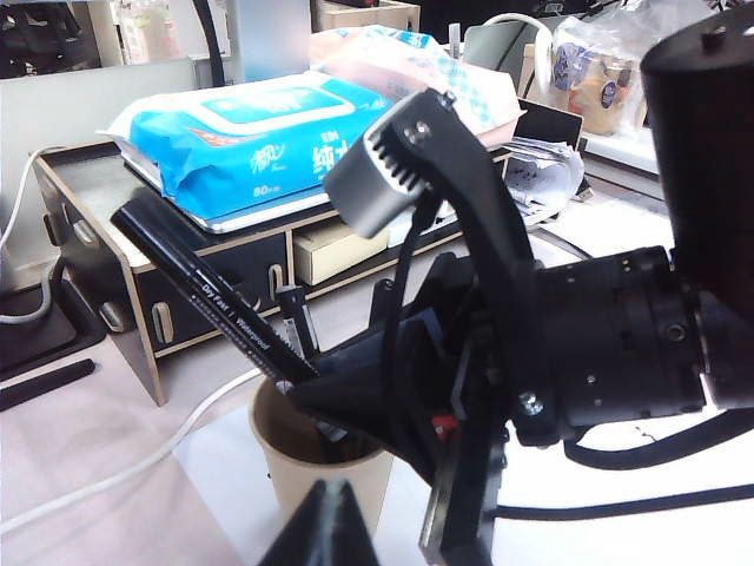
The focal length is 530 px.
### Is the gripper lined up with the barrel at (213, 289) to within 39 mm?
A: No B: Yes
A

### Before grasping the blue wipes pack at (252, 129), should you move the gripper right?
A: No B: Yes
A

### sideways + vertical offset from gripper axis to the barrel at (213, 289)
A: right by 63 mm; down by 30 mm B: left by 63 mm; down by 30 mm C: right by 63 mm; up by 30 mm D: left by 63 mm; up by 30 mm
B

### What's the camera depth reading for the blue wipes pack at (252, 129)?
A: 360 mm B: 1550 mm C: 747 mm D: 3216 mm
A

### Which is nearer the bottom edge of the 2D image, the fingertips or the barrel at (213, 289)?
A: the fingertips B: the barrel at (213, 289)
A

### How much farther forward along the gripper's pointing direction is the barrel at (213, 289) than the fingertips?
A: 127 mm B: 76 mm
A

